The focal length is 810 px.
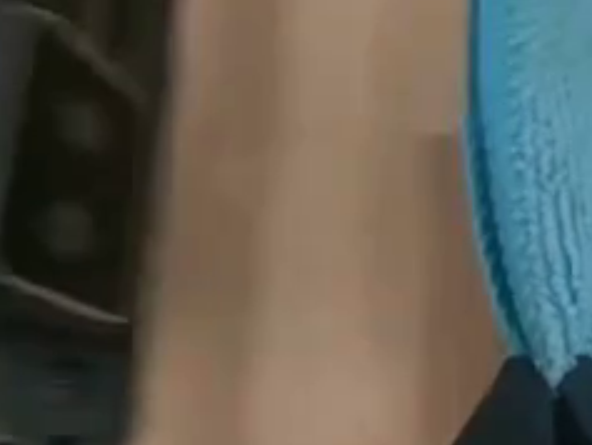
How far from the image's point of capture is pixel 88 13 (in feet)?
0.56

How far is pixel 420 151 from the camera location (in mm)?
161

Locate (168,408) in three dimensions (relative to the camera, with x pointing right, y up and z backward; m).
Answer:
(-0.023, -0.035, -0.157)

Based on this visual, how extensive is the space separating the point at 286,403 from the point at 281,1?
8.4 cm

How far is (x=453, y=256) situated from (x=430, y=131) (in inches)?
1.03

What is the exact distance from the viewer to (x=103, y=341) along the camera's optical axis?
159mm

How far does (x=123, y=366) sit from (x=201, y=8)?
0.250 feet

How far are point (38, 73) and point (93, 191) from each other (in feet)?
0.07

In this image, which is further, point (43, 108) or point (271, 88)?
point (271, 88)

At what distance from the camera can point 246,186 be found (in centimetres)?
16.6

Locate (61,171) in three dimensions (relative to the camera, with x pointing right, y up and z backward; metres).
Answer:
(-0.035, 0.008, -0.134)

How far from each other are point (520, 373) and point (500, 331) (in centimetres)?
5.3

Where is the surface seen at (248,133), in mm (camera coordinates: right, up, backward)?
(-9, 18, -170)

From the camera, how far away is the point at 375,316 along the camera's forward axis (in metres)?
0.15

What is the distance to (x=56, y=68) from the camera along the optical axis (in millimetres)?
133

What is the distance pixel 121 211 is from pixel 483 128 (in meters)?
0.06

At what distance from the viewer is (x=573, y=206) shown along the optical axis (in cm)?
13.5

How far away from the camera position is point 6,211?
12.2 cm

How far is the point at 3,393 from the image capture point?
161 millimetres

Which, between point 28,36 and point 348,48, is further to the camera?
point 348,48
